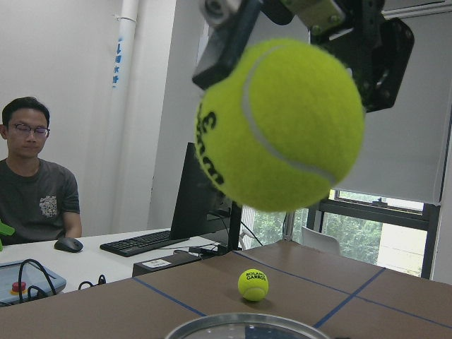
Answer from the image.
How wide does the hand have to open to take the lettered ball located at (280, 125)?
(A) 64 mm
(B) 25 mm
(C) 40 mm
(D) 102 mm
(A) 64 mm
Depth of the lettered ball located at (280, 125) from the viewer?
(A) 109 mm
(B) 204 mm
(A) 109 mm
